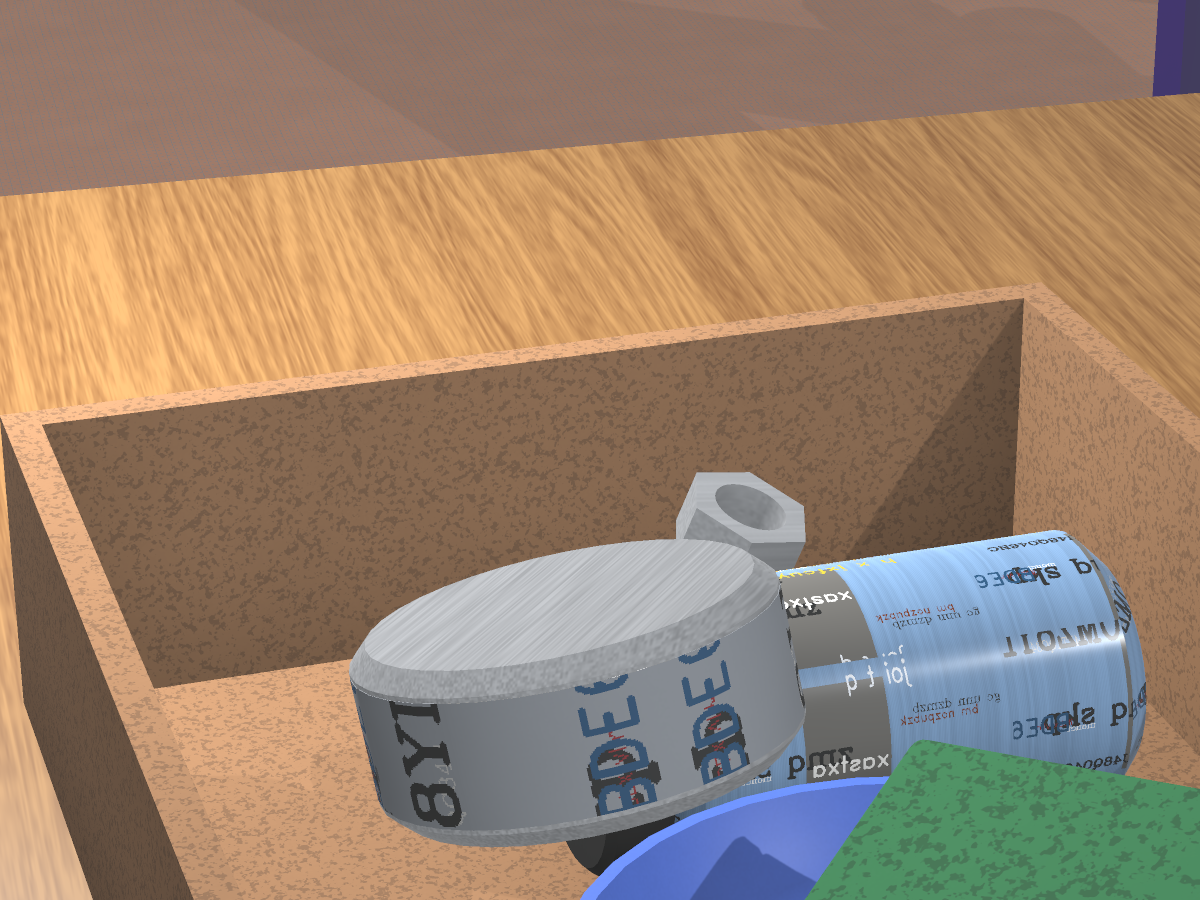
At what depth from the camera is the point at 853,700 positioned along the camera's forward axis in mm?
740

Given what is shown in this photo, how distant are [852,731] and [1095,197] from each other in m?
0.454

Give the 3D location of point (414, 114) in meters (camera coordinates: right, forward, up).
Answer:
(-0.170, 3.241, 0.307)

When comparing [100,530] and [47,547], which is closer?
[47,547]

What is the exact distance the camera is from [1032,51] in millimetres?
3398

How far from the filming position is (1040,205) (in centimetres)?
115.1

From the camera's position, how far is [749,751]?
2.165 feet

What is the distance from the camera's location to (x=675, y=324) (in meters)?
1.061

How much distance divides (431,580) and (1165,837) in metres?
0.252

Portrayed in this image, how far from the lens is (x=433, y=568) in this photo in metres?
0.853

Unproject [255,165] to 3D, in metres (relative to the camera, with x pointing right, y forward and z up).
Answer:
(-0.304, 3.119, 0.251)

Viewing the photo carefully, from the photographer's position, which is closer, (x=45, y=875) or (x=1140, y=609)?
(x=45, y=875)

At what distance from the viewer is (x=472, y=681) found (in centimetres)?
64.9

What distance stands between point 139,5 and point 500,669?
2974 millimetres

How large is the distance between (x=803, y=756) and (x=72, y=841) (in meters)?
0.168

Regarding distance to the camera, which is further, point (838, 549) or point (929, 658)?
point (838, 549)

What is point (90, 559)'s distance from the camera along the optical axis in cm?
74.4
